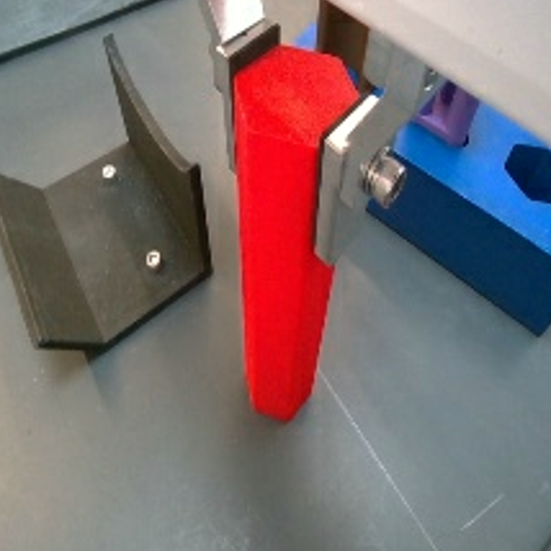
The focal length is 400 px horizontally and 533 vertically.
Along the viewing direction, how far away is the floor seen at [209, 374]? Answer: About 9.6 inches.
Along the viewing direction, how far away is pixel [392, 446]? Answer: About 9.0 inches.
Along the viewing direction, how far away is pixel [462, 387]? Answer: About 9.6 inches.
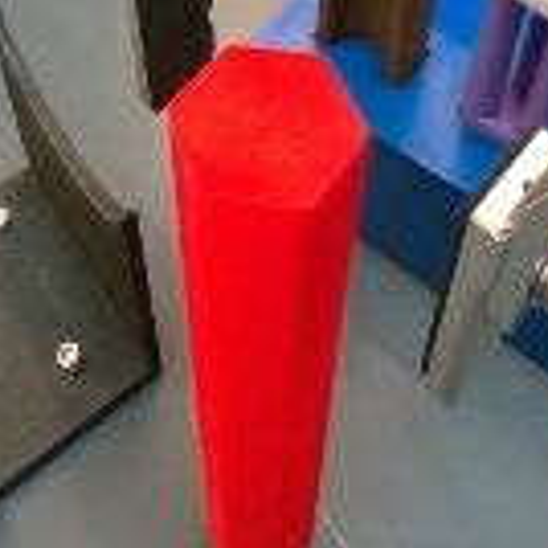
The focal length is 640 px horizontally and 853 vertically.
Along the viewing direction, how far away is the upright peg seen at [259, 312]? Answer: About 5.4 inches.
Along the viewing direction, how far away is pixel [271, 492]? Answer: About 7.3 inches.
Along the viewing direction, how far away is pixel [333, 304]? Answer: About 5.9 inches.
